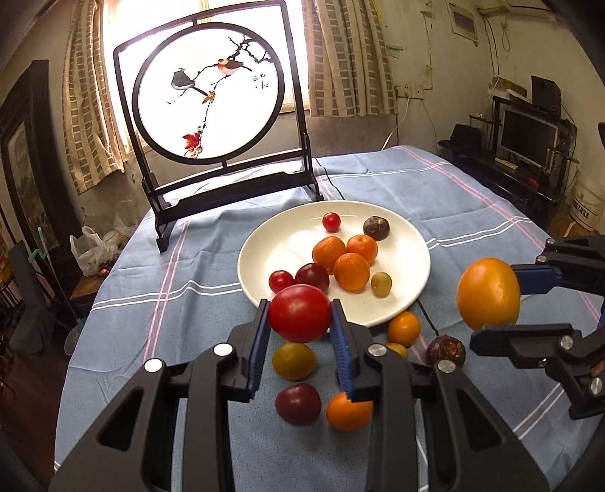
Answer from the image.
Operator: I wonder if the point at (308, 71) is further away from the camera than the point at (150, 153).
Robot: no
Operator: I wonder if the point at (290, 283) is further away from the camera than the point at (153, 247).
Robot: no
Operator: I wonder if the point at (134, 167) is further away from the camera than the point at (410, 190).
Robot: yes
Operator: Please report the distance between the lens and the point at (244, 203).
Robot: around 51.5 centimeters
